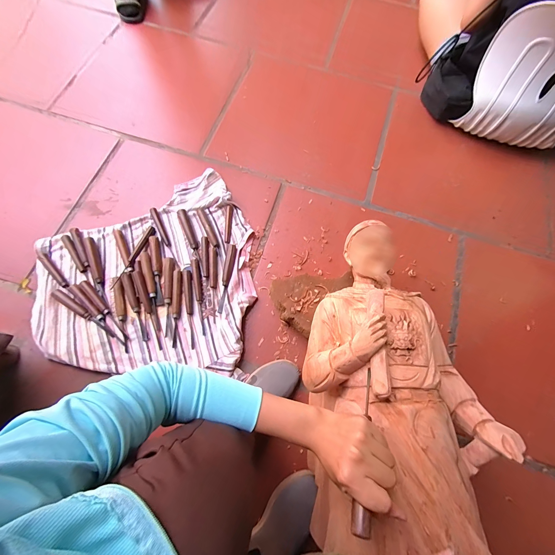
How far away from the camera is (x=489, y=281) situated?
73.4 centimetres

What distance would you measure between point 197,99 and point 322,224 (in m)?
1.170

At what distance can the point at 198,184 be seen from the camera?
78.5 cm

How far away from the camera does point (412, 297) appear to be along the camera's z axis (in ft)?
1.515

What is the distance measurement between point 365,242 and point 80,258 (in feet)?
2.290

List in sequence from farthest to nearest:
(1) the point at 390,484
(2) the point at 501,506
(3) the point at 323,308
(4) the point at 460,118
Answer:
1. (4) the point at 460,118
2. (2) the point at 501,506
3. (3) the point at 323,308
4. (1) the point at 390,484

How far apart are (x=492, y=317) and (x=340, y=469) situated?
650 mm

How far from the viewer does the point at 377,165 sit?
84.1 centimetres

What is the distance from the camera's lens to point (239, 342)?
607 mm

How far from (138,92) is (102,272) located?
3.183 ft

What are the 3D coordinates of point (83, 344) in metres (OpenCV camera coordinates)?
(-0.449, 0.155, 0.621)

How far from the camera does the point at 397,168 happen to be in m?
0.896

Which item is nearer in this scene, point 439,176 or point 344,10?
point 439,176

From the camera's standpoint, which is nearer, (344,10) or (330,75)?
(330,75)

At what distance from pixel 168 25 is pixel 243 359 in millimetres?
1547

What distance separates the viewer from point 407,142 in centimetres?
92.6

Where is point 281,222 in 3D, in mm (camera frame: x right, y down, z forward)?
(11, -155, 754)

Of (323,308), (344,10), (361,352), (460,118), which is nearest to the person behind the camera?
(361,352)

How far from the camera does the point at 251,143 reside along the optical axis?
850 mm

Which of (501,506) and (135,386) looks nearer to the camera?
(135,386)

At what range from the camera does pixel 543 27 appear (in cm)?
65.9

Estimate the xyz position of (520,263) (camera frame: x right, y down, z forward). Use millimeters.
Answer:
(675, -38, 747)

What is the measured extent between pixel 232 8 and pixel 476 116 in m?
1.156
